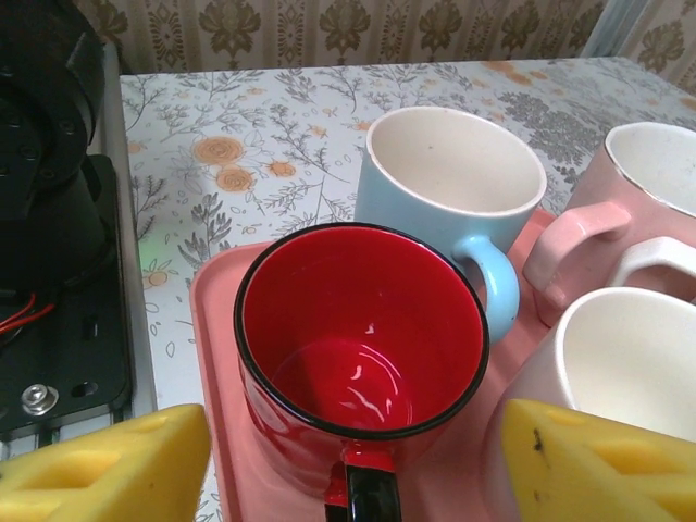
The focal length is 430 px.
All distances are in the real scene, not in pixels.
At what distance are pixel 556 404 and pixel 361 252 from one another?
0.299ft

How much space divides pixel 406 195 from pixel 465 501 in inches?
5.48

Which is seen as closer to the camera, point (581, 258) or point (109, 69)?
point (581, 258)

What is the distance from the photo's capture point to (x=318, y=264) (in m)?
0.178

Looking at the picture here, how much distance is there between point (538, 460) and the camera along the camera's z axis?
79mm

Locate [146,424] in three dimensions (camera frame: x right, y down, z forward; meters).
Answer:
(-0.039, 0.031, 0.080)

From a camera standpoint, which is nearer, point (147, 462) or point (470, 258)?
point (147, 462)

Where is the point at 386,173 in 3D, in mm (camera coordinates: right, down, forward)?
(14, -35, 172)

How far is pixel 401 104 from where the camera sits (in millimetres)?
442

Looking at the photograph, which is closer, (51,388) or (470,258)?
(470,258)

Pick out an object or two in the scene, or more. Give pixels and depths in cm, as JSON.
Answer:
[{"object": "pink tray", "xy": [215, 319], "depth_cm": 23.2}, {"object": "red mug", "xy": [364, 326], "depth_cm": 20.2}]

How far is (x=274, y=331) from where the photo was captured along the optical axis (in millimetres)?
178

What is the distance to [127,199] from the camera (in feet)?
0.962

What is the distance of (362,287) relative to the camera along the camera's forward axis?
190 mm

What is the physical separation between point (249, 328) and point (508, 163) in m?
0.147

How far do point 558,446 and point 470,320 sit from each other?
0.085m

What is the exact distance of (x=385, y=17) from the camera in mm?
545

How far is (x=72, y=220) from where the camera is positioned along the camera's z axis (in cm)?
20.6
